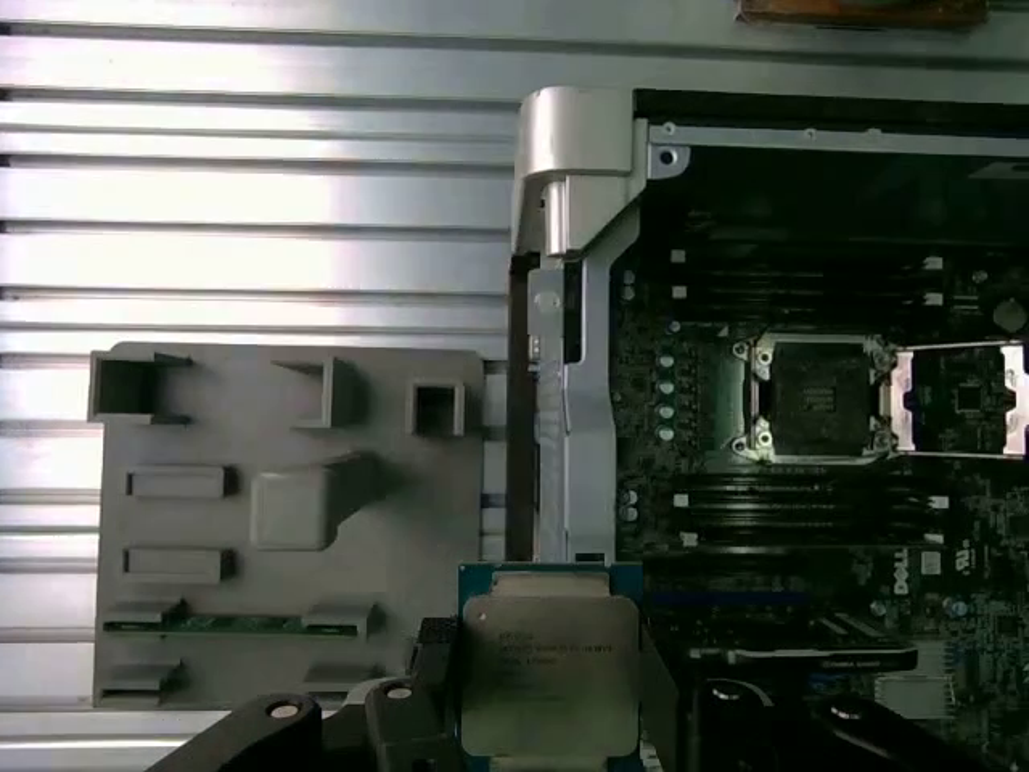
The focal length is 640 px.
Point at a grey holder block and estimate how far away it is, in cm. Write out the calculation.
Location: (301, 502)
Endpoints: (308, 467), (324, 549)
Apparent span = √((324 - 308)² + (549 - 467)²) = 84 px
Actual span ≈ 3.1 cm
Depth = focal length × actual span / apparent span = 640 × 3.1 / 84 = 23.6 cm
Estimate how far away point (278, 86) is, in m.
0.386
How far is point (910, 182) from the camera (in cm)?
26.0
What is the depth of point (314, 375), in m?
0.372
